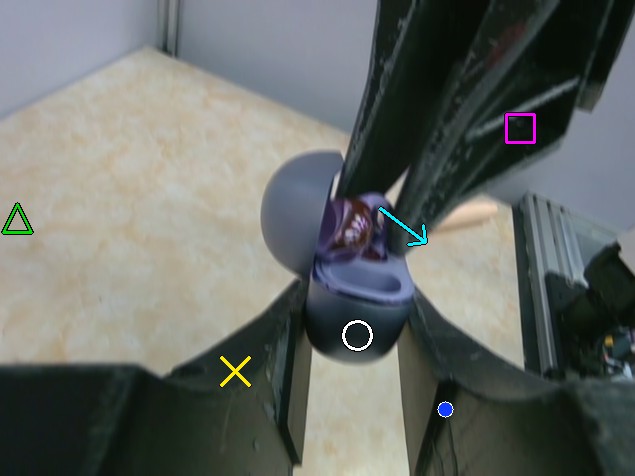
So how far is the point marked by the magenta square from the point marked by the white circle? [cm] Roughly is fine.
9 cm
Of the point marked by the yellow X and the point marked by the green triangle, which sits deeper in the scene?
the point marked by the green triangle
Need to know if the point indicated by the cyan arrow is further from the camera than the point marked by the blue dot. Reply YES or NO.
YES
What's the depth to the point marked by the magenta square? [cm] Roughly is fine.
14 cm
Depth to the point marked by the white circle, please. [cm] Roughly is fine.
11 cm
